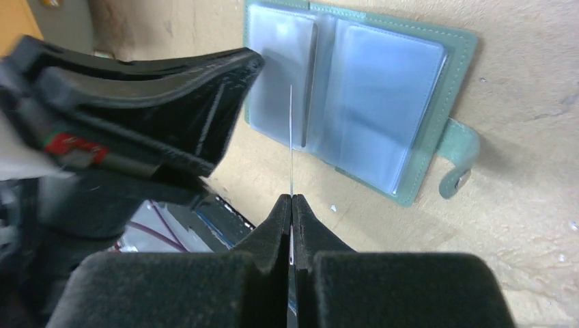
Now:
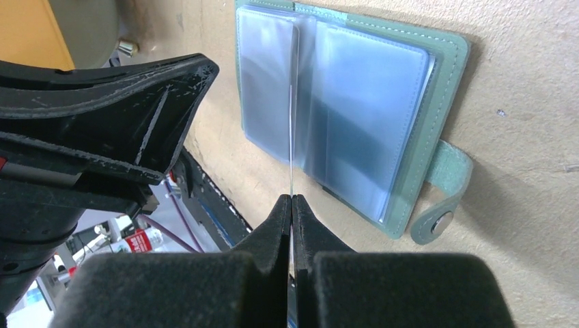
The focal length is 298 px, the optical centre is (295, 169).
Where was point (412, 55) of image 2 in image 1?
[430, 48]
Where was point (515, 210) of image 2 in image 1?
[512, 169]
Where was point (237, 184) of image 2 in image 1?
[234, 181]
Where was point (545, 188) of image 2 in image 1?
[535, 149]
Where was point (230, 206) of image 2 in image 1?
[225, 204]
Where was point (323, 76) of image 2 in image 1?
[341, 69]
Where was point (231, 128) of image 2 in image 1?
hidden
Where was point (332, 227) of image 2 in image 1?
[341, 208]
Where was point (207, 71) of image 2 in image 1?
moved
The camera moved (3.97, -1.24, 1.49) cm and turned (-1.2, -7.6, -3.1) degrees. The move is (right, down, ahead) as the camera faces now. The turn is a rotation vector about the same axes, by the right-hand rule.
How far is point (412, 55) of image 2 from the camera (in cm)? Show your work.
Match in image 1: (430, 48)
Lens distortion: small
Without the rotation = (430, 48) rotated by (1.2, 7.6, 3.1) degrees = (490, 40)
Parallax in x = 490 - 412 = 78 px
Pixels from centre = 490 - 295 = 195 px
Depth = (focal length × move right - pixels from centre × move ahead) / parallax = (298 × 3.97 - 195 × 1.49) / 78 = (1183.06 - 290.55) / 78 = 892.51 / 78 = 11.4 cm
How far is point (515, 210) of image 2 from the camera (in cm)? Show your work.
Match in image 1: (512, 169)
Lens distortion: small
Without the rotation = (512, 169) rotated by (1.2, 7.6, 3.1) degrees = (579, 177)
Parallax in x = 579 - 515 = 64 px
Pixels from centre = 579 - 295 = 284 px
Depth = (focal length × move right - pixels from centre × move ahead) / parallax = (298 × 3.97 - 284 × 1.49) / 64 = (1183.06 - 423.16) / 64 = 759.9 / 64 = 11.9 cm
